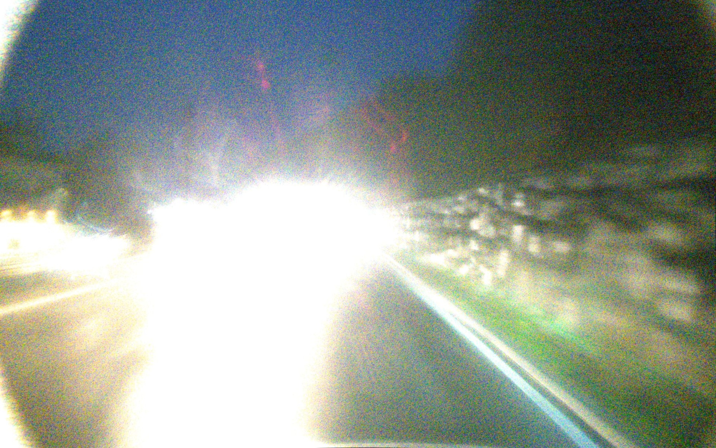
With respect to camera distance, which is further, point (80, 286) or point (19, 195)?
point (19, 195)

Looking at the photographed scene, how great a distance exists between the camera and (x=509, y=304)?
10.1 meters

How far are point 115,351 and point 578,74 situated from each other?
50.9ft

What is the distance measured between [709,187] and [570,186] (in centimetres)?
354

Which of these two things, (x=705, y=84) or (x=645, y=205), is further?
(x=705, y=84)

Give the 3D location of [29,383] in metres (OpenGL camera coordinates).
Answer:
(-3.25, -1.50, -5.84)

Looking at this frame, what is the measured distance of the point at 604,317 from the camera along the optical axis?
6938 mm

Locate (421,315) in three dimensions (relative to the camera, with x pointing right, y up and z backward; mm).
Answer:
(969, -1511, -10049)

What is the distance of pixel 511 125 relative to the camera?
2528 cm

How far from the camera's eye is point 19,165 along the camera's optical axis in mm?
66250

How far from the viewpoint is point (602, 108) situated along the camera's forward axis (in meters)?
16.8

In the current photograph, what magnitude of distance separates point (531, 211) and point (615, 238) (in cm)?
339

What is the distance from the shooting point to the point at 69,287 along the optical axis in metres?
13.3

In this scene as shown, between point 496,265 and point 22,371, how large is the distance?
8.66 m

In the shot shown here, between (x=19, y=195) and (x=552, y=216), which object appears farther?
(x=19, y=195)

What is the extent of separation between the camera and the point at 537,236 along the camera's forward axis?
9421 mm

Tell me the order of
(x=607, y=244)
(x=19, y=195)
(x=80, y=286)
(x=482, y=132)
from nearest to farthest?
1. (x=607, y=244)
2. (x=80, y=286)
3. (x=482, y=132)
4. (x=19, y=195)

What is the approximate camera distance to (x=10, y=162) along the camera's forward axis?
64901mm

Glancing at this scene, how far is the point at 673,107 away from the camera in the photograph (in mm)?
13635

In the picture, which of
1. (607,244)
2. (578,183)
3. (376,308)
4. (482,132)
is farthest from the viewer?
(482,132)

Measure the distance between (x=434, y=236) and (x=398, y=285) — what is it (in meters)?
6.63

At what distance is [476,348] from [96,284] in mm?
10437

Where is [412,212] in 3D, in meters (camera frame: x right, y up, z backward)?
(2.32, 0.35, -28.71)
